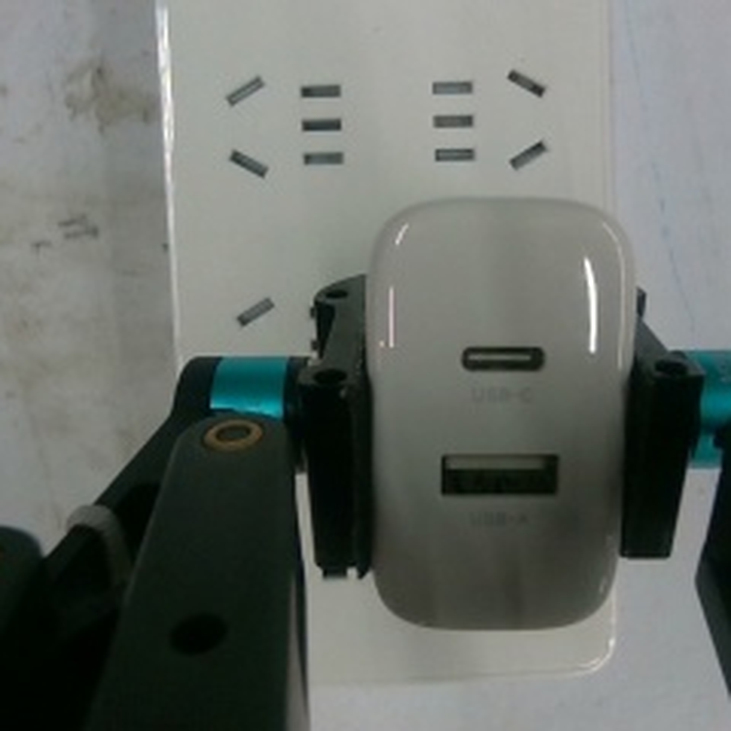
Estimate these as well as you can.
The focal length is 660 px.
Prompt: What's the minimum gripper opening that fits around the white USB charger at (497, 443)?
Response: approx. 3.4 centimeters

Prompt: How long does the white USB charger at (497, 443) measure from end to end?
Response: approx. 6.0 centimeters

